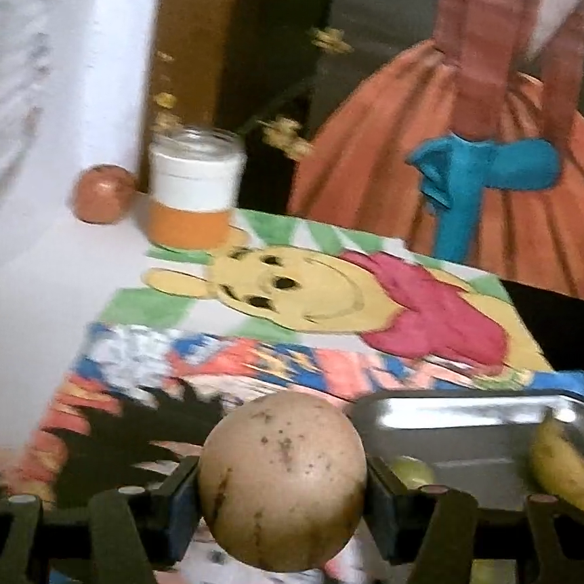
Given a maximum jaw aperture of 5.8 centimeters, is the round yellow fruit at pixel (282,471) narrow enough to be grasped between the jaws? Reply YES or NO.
YES

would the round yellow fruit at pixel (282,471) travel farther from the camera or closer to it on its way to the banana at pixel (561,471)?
farther

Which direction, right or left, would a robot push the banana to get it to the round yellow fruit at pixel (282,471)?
left

